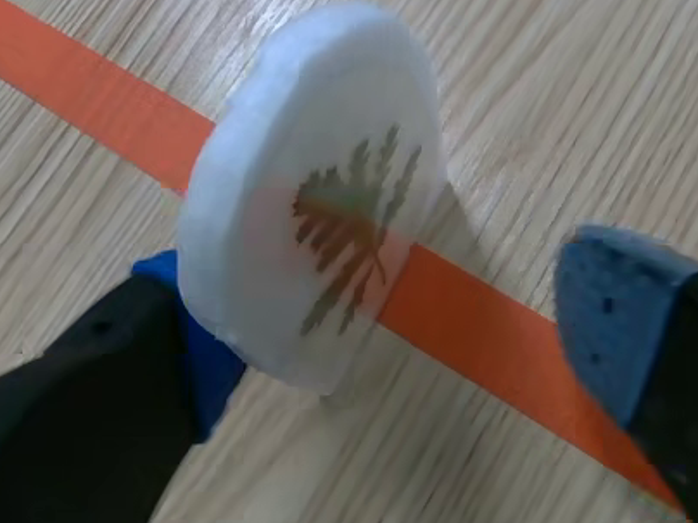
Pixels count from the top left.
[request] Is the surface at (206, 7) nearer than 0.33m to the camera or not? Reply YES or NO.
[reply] YES
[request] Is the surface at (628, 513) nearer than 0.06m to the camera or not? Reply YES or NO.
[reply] NO
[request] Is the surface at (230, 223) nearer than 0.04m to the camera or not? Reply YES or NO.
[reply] NO
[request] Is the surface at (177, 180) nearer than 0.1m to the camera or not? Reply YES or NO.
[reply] NO
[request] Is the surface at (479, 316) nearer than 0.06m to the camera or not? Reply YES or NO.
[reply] NO
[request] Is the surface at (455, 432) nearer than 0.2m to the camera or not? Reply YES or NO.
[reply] YES
